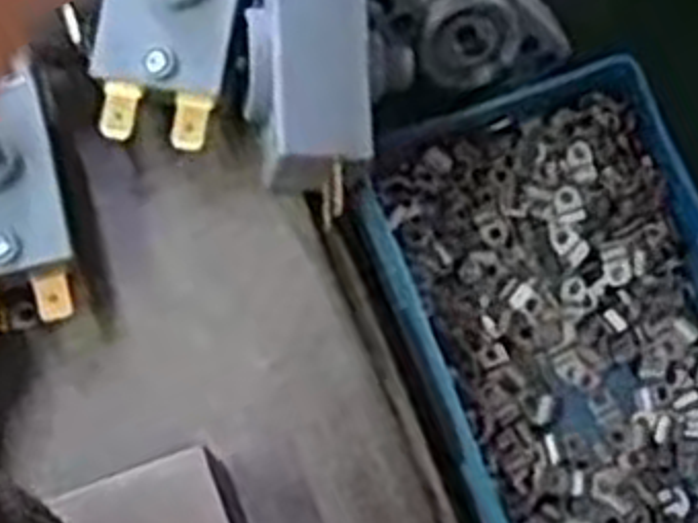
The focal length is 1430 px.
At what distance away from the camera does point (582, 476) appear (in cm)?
30.8

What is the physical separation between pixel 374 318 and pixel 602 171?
6.5 cm

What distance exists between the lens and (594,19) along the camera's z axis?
0.353 m

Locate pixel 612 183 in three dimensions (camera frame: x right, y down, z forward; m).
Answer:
(0.060, -0.018, 0.323)

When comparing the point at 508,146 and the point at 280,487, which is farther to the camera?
the point at 508,146

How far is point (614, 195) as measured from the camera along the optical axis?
32.2cm

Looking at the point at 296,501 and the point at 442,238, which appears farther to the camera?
the point at 442,238

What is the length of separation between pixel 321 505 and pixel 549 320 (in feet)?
0.232

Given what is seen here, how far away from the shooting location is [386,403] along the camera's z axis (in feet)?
0.969

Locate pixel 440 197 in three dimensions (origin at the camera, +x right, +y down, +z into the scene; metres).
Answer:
(0.021, -0.014, 0.322)

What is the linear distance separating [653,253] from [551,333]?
2.9 centimetres

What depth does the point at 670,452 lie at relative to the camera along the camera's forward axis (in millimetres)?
310

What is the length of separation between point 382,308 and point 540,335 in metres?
0.040

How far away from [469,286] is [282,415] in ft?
0.183

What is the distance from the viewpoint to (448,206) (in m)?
0.322

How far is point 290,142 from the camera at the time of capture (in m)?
0.284

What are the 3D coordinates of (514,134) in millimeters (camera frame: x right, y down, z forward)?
(37, -29, 325)

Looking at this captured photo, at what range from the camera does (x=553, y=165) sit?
0.326 meters

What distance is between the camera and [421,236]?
0.321m

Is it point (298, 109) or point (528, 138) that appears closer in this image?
point (298, 109)
